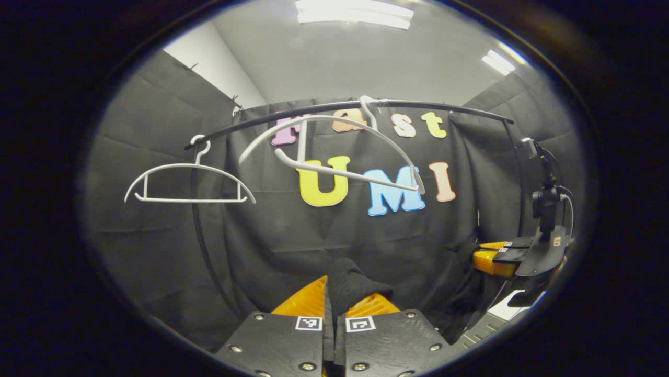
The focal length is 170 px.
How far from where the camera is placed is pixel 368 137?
1.01m

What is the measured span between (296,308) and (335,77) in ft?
9.51

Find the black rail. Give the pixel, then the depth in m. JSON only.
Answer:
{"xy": [418, 104], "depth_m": 0.281}

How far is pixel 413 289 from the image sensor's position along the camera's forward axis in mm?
723

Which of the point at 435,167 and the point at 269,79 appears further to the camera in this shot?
the point at 269,79

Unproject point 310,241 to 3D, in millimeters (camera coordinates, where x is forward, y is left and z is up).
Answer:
(806, 116, -282)

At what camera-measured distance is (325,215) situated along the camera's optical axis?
0.84m

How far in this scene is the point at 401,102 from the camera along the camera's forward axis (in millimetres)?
280

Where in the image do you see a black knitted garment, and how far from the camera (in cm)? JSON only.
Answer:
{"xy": [350, 285], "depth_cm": 10.2}

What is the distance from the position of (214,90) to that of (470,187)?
6.416 ft

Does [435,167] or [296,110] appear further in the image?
[435,167]

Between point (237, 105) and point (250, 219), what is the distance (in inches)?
46.24

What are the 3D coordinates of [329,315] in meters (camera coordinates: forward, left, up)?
(0.071, 0.002, -0.081)

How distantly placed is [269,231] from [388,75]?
2.76m

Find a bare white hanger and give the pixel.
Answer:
(334, 152)

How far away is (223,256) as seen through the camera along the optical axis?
0.73 meters

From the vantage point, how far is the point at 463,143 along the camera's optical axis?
832 mm

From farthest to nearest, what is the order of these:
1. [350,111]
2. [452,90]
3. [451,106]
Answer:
[452,90]
[350,111]
[451,106]

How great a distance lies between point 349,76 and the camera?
201.1 cm

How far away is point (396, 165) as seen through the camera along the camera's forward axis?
0.93 metres
